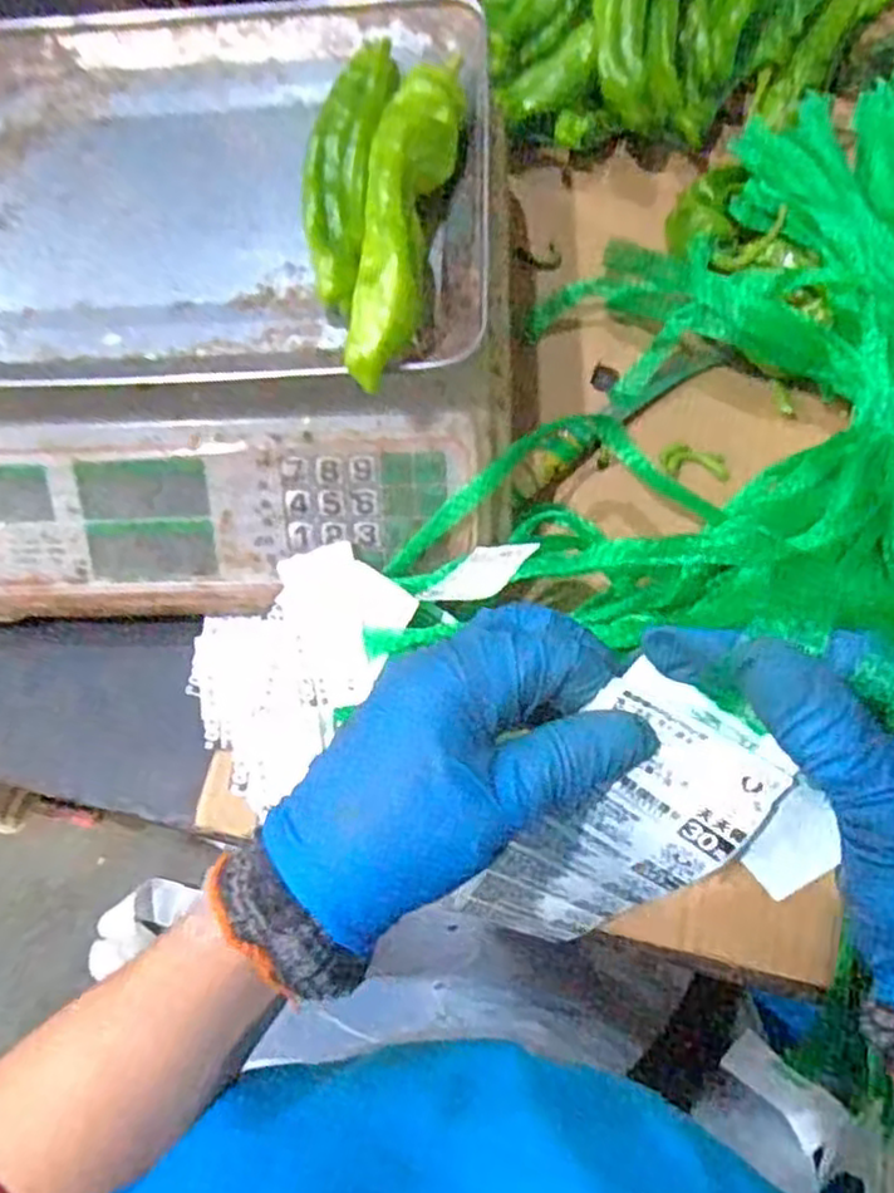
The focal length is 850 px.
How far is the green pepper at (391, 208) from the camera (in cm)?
39.5
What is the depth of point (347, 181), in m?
0.413
